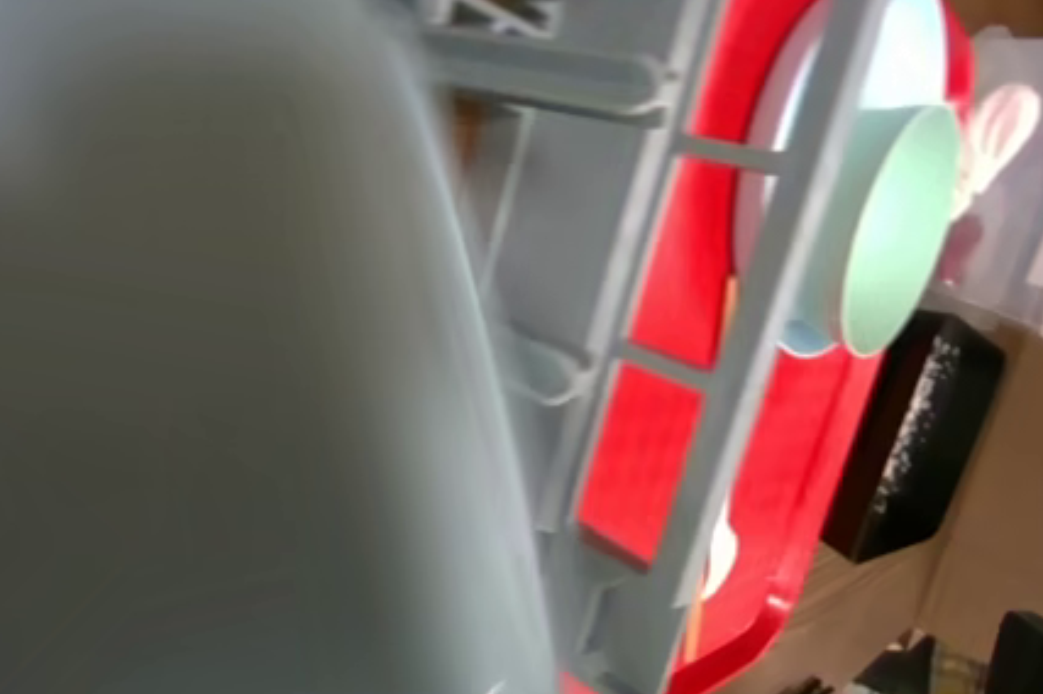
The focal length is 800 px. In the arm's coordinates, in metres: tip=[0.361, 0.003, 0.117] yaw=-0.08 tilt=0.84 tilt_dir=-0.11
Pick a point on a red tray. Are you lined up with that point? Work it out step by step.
Red tray: at (817, 392)
Going straight down, the gripper lands at: (162, 336)
Offset right in the image ≈ 0.348 m
Offset up in the image ≈ -0.159 m
Image right, in the arm's axes = (cos(yaw), sin(yaw)) = (cos(-0.08), sin(-0.08)) = (0.997, -0.080)
Image up, in the arm's axes = (-sin(yaw), cos(yaw)) = (0.080, 0.997)
Move = offset right · image right + offset up · image up = 0.348 · (0.997, -0.080) + (-0.159) · (0.080, 0.997) = (0.334, -0.186) m
Target = tip + move = (0.361, 0.003) + (0.334, -0.186) = (0.695, -0.183) m
Distance to move = √(0.334² + (-0.186)²) = 0.382 m
Lined up (within 0.02 m)? 0.382 ≥ 0.02, so no
